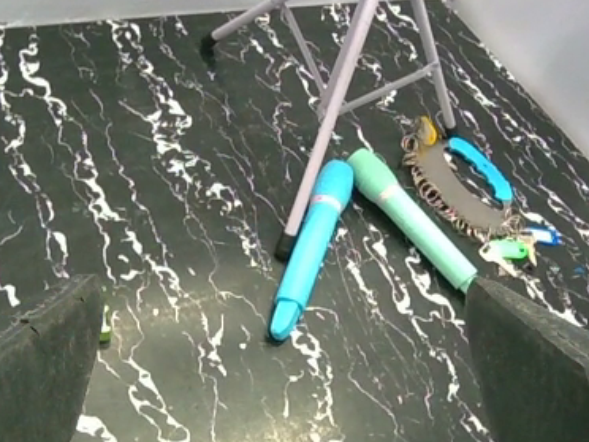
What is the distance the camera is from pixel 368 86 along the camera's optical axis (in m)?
0.905

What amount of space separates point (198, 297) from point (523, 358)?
1.734 feet

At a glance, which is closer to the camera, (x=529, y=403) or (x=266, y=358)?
(x=529, y=403)

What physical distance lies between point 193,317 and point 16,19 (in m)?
0.472

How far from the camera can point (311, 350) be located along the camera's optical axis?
62.0 centimetres

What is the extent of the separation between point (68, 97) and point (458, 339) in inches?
20.89

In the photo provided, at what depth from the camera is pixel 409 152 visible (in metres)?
0.825

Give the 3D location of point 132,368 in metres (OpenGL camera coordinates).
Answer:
(-0.147, -0.133, -0.561)

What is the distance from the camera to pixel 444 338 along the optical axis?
0.670 metres

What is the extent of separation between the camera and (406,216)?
2.374 feet

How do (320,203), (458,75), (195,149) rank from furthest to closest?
(458,75) > (195,149) > (320,203)

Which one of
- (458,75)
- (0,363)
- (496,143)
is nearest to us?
(0,363)

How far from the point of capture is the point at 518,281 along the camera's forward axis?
75.0 centimetres

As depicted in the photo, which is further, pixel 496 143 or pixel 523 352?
pixel 496 143

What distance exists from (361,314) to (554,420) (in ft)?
1.854

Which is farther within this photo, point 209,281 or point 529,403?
point 209,281

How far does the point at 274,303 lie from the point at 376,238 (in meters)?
0.164

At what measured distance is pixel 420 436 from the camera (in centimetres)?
59.5

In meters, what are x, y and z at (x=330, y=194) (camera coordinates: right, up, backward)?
(0.040, 0.030, -0.698)

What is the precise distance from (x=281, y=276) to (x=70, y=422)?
0.534 metres

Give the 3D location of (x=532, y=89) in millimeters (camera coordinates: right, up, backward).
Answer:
(389, 214, -1009)

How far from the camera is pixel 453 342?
0.671 m

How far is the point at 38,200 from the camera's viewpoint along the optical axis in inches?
25.27
